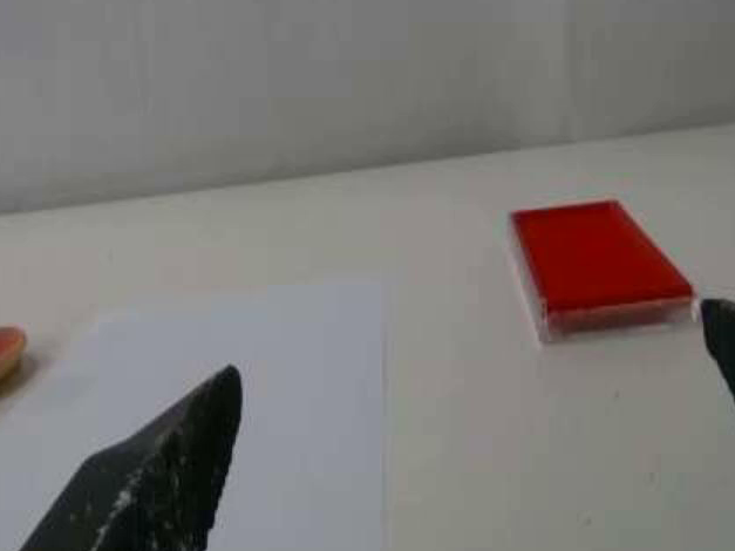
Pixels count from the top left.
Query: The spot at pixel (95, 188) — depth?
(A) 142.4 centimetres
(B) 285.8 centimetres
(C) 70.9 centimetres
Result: C
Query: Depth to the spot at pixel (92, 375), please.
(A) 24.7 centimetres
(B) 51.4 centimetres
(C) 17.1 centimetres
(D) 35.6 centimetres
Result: D
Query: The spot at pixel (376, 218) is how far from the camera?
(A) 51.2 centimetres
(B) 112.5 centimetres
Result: A
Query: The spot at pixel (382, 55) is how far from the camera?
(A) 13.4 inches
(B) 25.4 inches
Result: B
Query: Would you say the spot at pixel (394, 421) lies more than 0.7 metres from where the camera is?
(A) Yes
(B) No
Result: B
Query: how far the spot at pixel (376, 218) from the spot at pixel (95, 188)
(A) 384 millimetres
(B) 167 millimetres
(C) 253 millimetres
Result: A
